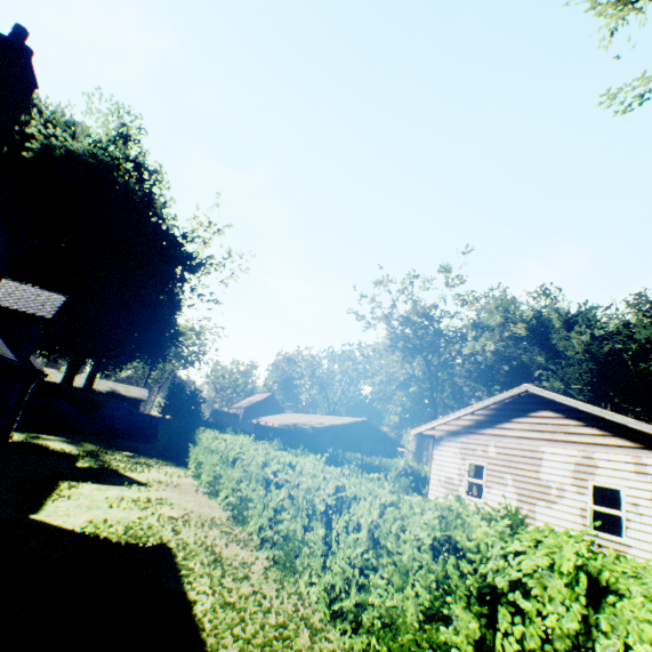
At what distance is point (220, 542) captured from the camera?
893 cm

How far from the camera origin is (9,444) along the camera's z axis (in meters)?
16.6

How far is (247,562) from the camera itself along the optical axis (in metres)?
7.84

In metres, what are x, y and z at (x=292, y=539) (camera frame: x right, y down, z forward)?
(-0.69, 4.61, 7.73)

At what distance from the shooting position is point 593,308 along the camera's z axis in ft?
226

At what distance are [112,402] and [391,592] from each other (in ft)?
115

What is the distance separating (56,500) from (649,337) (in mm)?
71957

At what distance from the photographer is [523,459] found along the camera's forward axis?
44.5 feet

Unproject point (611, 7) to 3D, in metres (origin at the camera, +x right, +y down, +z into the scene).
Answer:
(4.43, -4.92, 5.66)

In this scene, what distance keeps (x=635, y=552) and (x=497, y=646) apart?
981 cm

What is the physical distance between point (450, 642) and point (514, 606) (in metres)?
0.85

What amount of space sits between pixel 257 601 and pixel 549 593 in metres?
4.88

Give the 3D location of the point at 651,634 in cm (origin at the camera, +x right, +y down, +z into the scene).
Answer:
(253, 239, 263)

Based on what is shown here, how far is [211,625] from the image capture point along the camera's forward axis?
526 cm

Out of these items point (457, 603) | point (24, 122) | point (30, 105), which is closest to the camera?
point (457, 603)

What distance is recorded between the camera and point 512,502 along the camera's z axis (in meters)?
13.4

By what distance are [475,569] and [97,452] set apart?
1954cm

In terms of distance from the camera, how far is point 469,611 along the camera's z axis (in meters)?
4.10

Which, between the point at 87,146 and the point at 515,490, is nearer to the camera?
the point at 515,490

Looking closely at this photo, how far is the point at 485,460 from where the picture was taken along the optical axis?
589 inches

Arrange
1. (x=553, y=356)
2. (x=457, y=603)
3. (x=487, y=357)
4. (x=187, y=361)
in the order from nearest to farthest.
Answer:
(x=457, y=603)
(x=553, y=356)
(x=487, y=357)
(x=187, y=361)

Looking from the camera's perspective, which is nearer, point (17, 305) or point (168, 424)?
point (17, 305)
